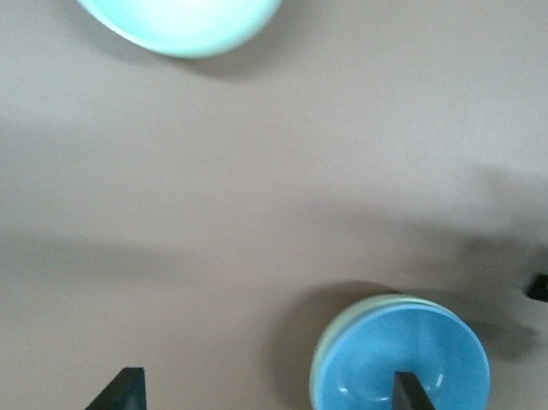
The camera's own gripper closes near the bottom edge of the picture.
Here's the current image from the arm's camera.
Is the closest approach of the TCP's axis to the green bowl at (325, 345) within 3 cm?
no
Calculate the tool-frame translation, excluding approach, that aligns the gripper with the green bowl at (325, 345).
right 3.2 cm; down 3.5 cm
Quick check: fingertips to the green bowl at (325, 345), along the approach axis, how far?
15.2 cm
